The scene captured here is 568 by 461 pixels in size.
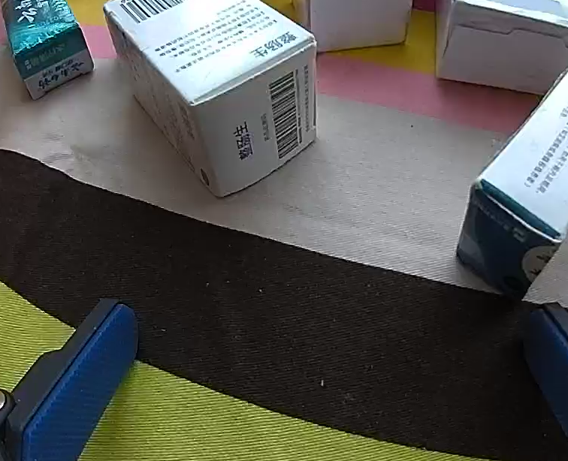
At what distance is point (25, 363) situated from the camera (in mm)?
127

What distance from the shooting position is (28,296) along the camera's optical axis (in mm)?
139

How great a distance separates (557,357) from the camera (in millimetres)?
98

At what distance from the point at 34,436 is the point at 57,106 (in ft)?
0.486

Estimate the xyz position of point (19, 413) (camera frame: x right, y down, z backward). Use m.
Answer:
(-0.053, 0.038, -0.077)

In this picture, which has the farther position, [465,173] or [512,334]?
[465,173]

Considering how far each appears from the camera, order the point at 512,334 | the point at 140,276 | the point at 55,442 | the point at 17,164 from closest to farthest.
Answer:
the point at 55,442, the point at 512,334, the point at 140,276, the point at 17,164

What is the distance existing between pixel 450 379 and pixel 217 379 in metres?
0.064

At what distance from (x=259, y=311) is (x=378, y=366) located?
37 millimetres

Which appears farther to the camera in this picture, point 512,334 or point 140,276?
point 140,276

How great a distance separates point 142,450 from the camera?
4.56 inches

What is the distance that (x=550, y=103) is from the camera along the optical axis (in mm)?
111

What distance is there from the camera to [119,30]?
0.139 m

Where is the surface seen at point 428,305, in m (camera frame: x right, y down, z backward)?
(0.041, 0.023, -0.130)

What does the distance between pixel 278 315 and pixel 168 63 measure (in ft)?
0.260

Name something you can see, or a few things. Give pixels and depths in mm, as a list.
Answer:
- striped cloth (264, 439): 116 mm
- white barcode box (219, 75): 123 mm
- tilted blue-and-white box (545, 176): 100 mm
- bigger white box (523, 11): 134 mm
- teal box (43, 31): 166 mm

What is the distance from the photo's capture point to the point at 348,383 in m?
0.122

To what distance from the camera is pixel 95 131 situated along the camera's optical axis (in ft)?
0.563
